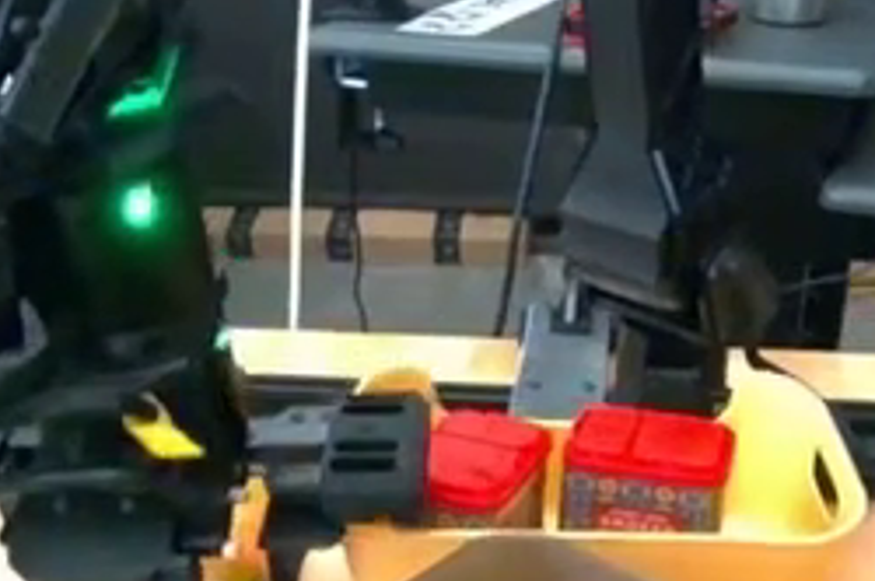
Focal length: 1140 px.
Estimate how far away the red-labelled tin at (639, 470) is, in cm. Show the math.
Real span ≈ 6.3 cm
Edges: (564, 466), (724, 475)
Span in pixels = √((724 - 564)² + (475 - 466)²) = 160 px
Depth = focal length × real span / span in pixels = 1140 × 6.3 / 160 = 44.9 cm
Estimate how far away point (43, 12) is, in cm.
27.2
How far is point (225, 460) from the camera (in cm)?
35.5
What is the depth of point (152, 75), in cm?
29.7
